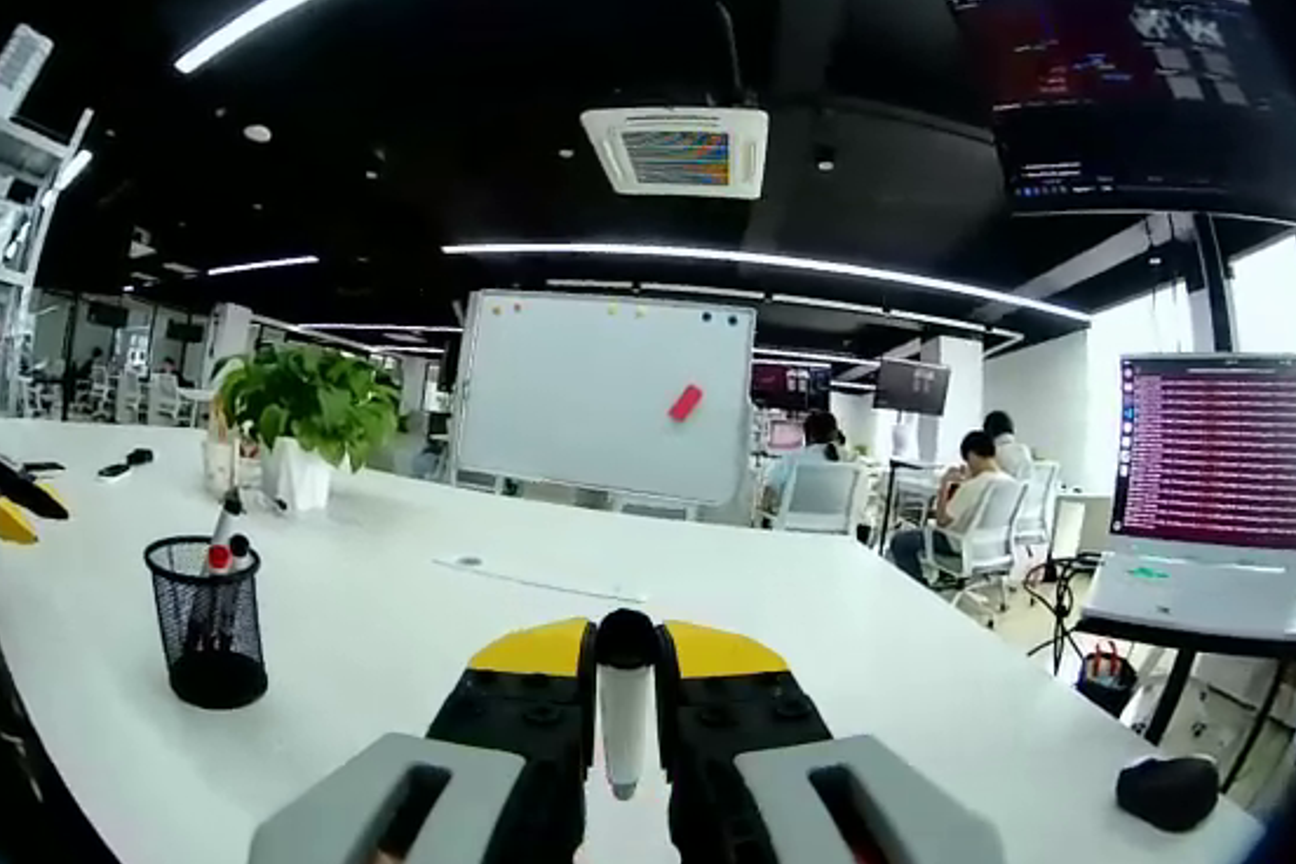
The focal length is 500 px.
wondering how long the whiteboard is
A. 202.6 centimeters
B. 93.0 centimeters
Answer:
B
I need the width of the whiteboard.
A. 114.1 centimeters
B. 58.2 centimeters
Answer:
B
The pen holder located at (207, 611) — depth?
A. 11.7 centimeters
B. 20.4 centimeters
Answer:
B
